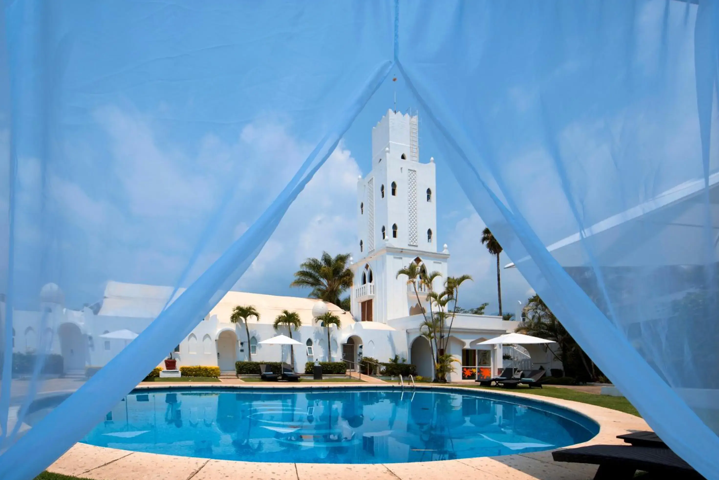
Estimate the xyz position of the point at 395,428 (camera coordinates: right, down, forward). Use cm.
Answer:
(79, 409, 1167)

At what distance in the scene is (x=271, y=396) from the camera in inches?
698

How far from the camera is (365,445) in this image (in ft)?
31.4

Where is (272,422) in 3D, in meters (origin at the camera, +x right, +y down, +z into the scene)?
(-1.99, 4.17, 12.31)

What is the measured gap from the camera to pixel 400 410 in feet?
48.7

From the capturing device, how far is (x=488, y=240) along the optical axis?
38607 millimetres

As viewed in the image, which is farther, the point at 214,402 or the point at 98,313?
the point at 214,402

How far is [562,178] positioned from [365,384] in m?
18.8

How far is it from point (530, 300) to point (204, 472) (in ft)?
86.8

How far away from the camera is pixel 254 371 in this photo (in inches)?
1023

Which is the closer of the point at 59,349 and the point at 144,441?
the point at 59,349

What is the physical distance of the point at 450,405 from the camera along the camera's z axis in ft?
53.6

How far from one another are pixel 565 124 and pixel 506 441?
29.1 ft

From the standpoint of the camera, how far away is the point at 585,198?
9.82 ft

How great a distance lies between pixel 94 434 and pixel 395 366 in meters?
17.7

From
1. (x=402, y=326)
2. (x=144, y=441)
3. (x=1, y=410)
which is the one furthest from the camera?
(x=402, y=326)

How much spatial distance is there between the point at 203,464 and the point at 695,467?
4834mm

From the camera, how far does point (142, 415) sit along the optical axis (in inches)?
519

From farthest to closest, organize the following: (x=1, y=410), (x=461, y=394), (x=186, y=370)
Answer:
(x=186, y=370)
(x=461, y=394)
(x=1, y=410)

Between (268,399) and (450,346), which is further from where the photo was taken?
(450,346)

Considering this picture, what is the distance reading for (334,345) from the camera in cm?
2935

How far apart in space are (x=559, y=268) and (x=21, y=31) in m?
2.93

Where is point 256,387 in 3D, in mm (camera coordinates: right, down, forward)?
(-3635, 5220, 19006)
